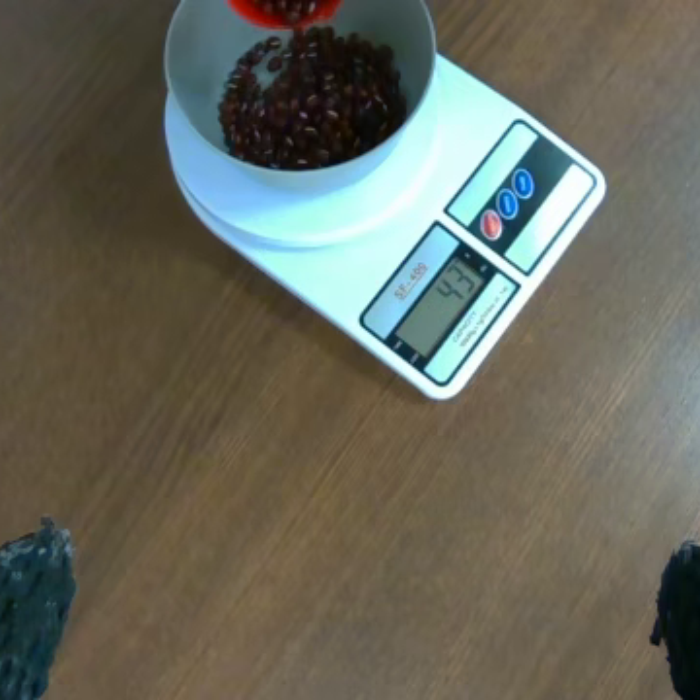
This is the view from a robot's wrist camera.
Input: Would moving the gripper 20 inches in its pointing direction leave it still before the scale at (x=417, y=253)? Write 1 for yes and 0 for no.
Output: 0
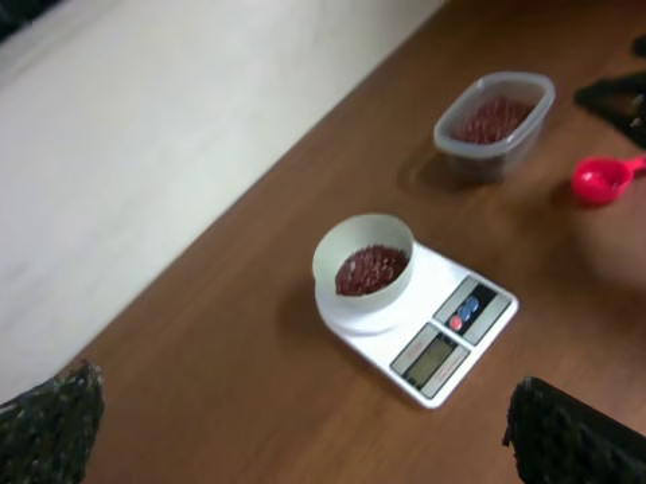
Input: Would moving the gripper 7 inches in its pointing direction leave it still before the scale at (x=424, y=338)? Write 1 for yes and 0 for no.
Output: 1
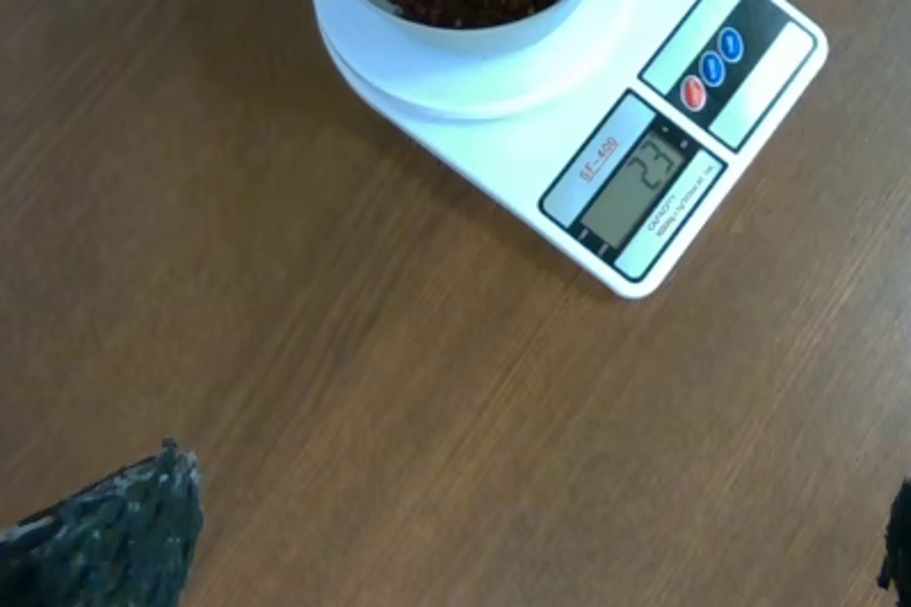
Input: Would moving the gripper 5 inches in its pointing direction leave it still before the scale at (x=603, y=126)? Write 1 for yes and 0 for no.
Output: 1
